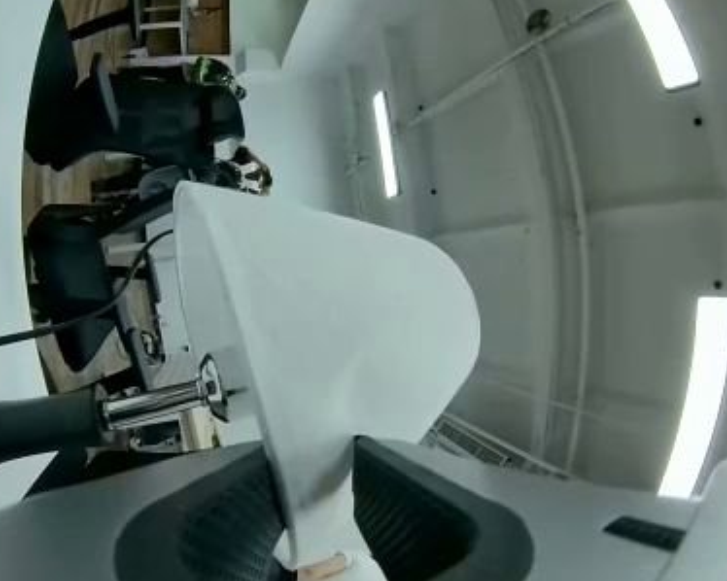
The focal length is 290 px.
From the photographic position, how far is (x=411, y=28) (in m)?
2.91

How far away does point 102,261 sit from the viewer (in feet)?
2.98

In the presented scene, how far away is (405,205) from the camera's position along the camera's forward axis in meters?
3.38

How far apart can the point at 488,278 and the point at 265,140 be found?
10.674 ft

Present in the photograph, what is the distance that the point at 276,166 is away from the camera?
3678 mm

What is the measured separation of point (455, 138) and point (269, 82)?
9.020 feet

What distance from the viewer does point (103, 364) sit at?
1579 mm

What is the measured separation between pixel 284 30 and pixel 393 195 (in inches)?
128.35

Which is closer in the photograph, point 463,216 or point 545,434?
point 545,434

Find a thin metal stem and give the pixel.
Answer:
[154,409]

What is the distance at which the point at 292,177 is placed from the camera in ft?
12.42

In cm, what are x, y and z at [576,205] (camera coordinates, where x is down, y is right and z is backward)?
(-62.3, 158.9, -195.5)

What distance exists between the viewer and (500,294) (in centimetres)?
274.3

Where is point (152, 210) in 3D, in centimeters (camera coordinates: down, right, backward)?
(-24.7, -62.9, -73.5)

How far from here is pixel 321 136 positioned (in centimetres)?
394.8

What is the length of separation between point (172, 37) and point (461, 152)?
4018mm

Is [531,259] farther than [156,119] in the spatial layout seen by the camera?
Yes

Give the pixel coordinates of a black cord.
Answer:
(22, 337)

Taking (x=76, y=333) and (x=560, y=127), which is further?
(x=560, y=127)
